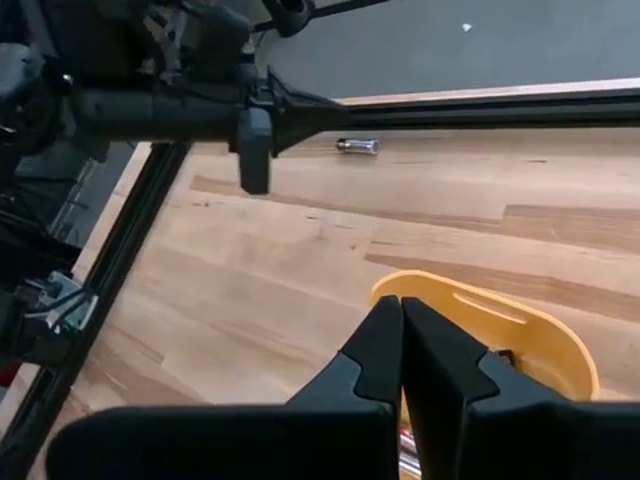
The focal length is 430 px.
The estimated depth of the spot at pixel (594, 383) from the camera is 187 millimetres.
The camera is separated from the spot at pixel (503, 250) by 319 millimetres.
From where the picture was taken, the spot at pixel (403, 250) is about 378 millimetres away.
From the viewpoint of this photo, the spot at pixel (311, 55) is 2224 millimetres away.
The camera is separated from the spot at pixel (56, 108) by 323 millimetres.
